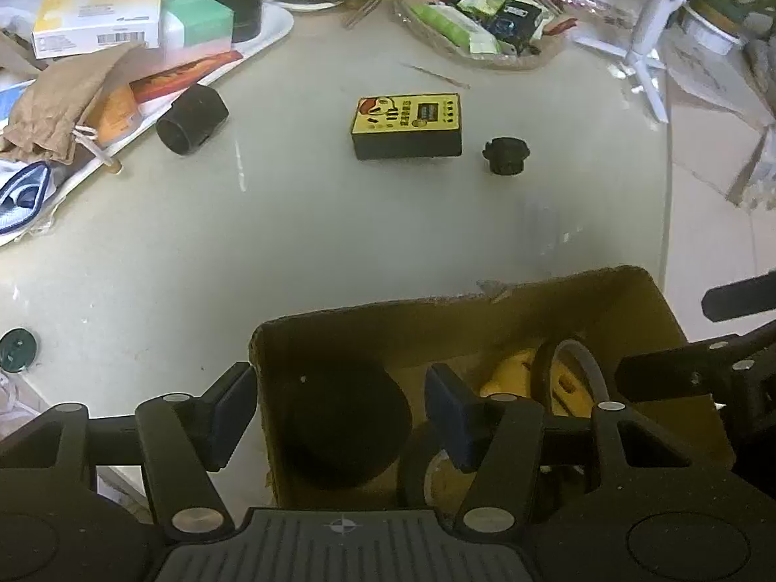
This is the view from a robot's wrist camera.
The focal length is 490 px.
[request] The black knob at column 507, row 155 sits toward which compass direction, west or east, if this photo was taken with the camera level and looking north?
[reply] east
[request] The arm must reach the small black cylinder at column 192, row 122, starting from the black knob at column 507, row 155; which direction across the image is that, left or right?
[reply] left
